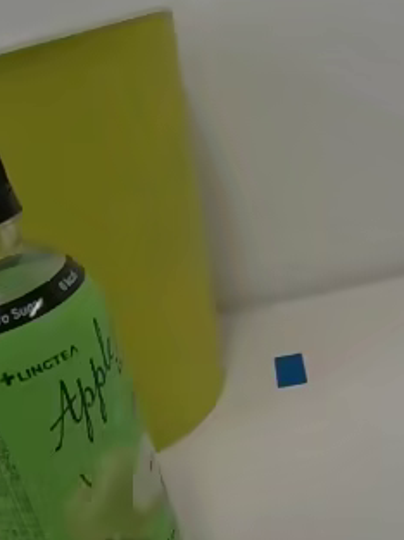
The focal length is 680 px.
what is distance between the spot at (213, 378) and the spot at (270, 71)
Measure in cm. Tell me briefly. Straight-line distance, the spot at (213, 378) to the spot at (270, 71): 21.2cm.
For my depth test, please say which of the spot at (132, 188) and the spot at (71, 287) is the farther object. Answer in a sentence. Of the pair the spot at (132, 188) and the spot at (71, 287), the one farther out is the spot at (132, 188).
Is the spot at (290, 449) located more distant from the camera compared to the spot at (278, 349)? No.
So how far is the spot at (290, 449) from the spot at (278, 349)? Measure in cm. Answer in a sentence. As the crow flies, the spot at (290, 449) to the spot at (278, 349) is 11.1cm.
Depth estimate for the spot at (213, 378), please. Measure in cm. Answer in a sentence. Relative to the camera, the spot at (213, 378) sits at a depth of 41.9cm.
depth of the spot at (270, 71)
Measure in cm. Answer in a sentence. Along the camera's viewing axis, the spot at (270, 71) is 46.8cm out.
How far is the spot at (353, 19) from where the picture was taken? Measure in cm. Tell me briefly. The spot at (353, 19) lies at roughly 45.7cm from the camera.
